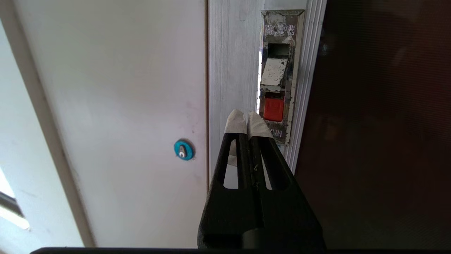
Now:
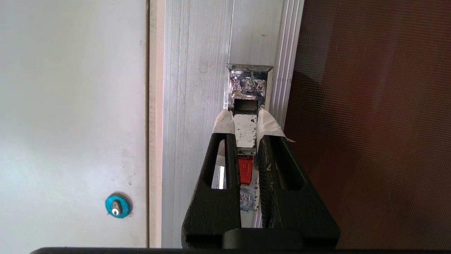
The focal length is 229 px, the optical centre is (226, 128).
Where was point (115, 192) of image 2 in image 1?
[181, 138]
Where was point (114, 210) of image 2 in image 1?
[181, 153]
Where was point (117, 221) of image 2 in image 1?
[183, 163]
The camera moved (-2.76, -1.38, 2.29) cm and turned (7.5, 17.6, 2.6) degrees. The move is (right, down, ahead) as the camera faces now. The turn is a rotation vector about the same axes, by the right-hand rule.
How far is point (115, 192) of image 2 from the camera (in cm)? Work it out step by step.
Match in image 1: (181, 138)
Lens distortion: small
Without the rotation = (181, 138) rotated by (-7.5, -17.6, -2.6) degrees = (100, 176)
Shift in y = 176 − 192 = -16 px
Pixels from centre = 176 − 128 = 48 px
Depth = (focal length × move down − pixels from centre × move ahead) / shift = (229 × (-1.38) − 48 × 2.29) / (-16) = (-316.02 − 109.92) / (-16) = -425.94 / (-16) = 26.6 cm
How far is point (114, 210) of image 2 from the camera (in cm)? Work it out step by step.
Match in image 1: (181, 153)
Lens distortion: small
Without the rotation = (181, 153) rotated by (-7.5, -17.6, -2.6) degrees = (100, 193)
Shift in y = 193 − 210 = -17 px
Pixels from centre = 193 − 128 = 65 px
Depth = (focal length × move down − pixels from centre × move ahead) / shift = (229 × (-1.38) − 65 × 2.29) / (-17) = (-316.02 − 148.85) / (-17) = -464.87 / (-17) = 27.3 cm
